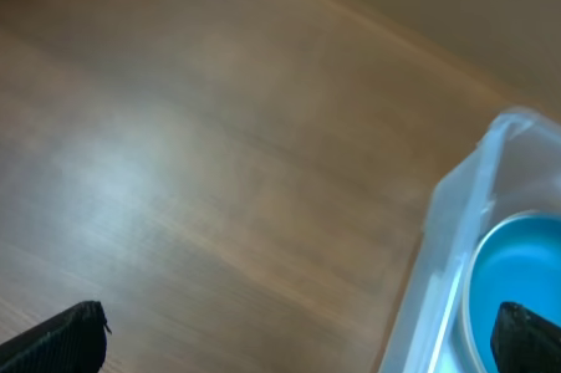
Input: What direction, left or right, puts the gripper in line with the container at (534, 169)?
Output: The container at (534, 169)? right.
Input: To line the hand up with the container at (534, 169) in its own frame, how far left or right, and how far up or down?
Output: Go 9.2 in right and 3.8 in down.
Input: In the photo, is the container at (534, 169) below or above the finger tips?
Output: The container at (534, 169) appears above the finger tips in the photo.
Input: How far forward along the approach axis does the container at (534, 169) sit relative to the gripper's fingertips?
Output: That'd be 11.7 in.
